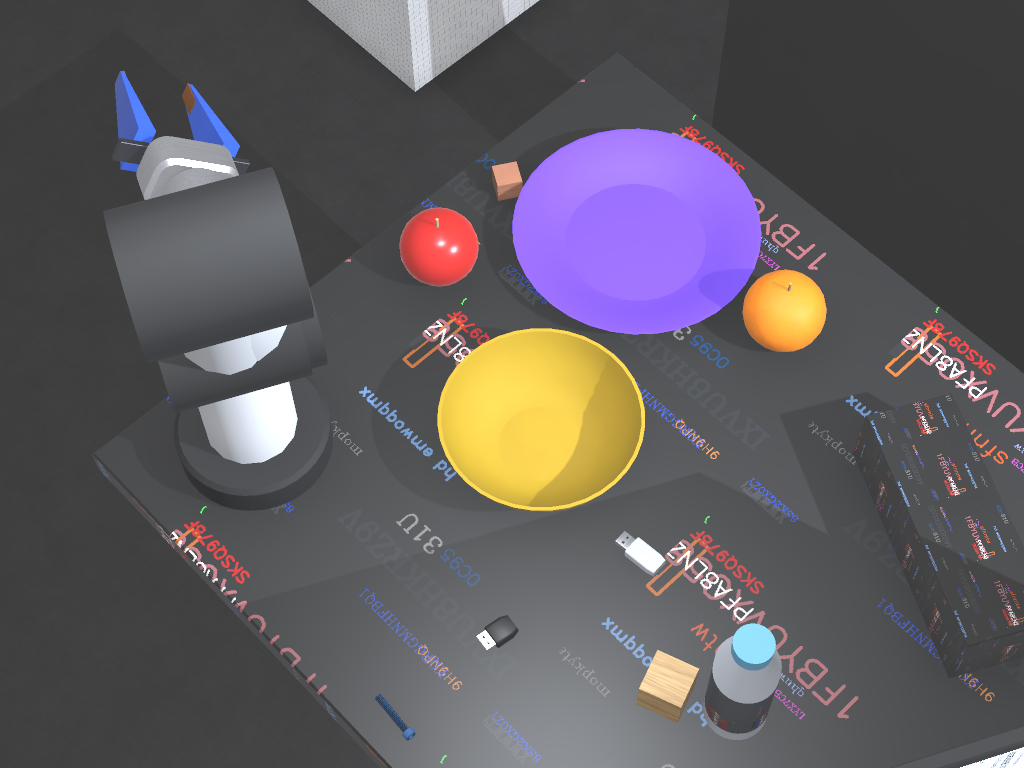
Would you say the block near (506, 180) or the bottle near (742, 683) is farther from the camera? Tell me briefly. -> My answer is the block.
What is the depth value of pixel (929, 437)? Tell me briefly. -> It's roughly 4.7 feet from the lens.
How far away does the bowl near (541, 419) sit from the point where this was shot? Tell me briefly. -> 4.9 feet from the camera.
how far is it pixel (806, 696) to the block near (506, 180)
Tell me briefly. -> They're about 1.7 feet apart.
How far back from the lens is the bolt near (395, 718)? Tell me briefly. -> I'd estimate 4.5 feet.
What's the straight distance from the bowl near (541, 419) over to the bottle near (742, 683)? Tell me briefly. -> approx 1.0 feet
